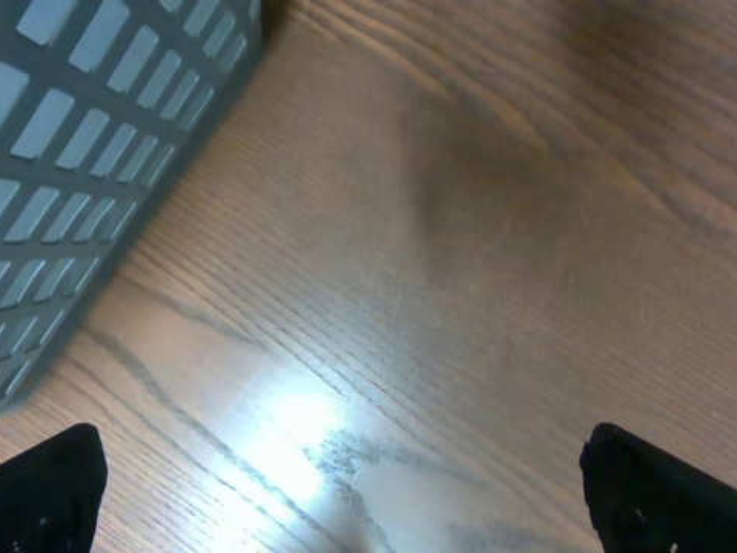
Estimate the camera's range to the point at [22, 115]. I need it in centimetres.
15.3
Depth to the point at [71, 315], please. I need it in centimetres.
29.9
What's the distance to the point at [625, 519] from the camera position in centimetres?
8.1
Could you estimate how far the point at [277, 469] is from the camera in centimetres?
30.3
